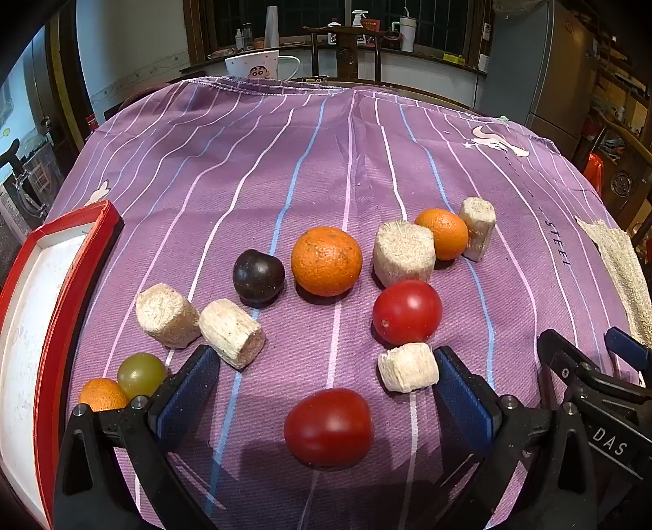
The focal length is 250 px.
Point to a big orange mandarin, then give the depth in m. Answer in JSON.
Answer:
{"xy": [326, 261], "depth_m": 0.114}

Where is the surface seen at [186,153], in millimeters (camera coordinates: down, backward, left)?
(-144, -239, 164)

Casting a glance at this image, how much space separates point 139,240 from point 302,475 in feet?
0.637

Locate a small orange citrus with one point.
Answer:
[102,394]

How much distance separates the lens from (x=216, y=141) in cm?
25.6

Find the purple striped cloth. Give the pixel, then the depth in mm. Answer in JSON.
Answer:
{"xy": [318, 171], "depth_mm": 201}

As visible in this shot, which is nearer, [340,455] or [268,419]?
[340,455]

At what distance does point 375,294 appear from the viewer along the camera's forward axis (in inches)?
5.21

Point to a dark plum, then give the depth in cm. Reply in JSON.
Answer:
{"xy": [258, 277], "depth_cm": 11.9}

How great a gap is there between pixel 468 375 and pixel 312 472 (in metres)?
0.074

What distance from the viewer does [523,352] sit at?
10.6 centimetres

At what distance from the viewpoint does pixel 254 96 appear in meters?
0.356

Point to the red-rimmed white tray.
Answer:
(61, 285)

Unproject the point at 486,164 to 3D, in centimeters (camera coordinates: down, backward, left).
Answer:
(-12.6, -22.2, -18.5)

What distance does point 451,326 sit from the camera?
12.0 centimetres

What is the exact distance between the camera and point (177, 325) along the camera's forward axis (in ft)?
0.326

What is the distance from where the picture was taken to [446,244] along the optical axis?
125mm

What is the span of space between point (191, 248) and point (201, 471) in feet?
0.445

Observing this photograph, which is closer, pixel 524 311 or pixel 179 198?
pixel 524 311

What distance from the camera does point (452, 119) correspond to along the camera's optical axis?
0.335m

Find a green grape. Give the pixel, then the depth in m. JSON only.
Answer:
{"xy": [141, 374], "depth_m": 0.087}

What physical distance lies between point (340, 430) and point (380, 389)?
35 millimetres

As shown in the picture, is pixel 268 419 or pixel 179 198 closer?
pixel 268 419
